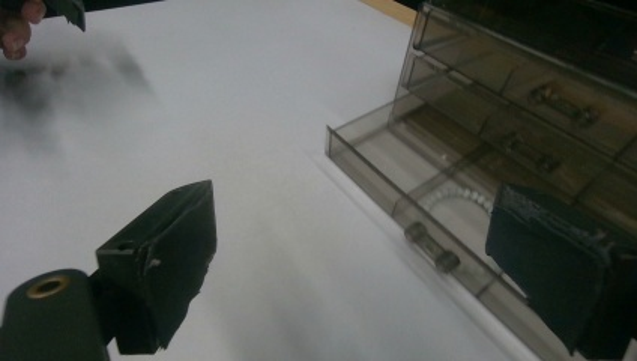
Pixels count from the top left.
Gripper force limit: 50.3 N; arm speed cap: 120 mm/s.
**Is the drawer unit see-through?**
Yes, it's see-through.

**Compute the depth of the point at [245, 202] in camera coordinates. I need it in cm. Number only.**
23.7

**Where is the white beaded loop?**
Inside the open drawer.

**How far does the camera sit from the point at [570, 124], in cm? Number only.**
18.5

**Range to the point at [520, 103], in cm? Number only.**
20.4

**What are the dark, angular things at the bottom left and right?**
The gripper's fingers.

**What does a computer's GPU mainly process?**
Graphics and parallel calculations.

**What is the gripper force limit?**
50.3 N

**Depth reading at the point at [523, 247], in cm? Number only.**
7.9

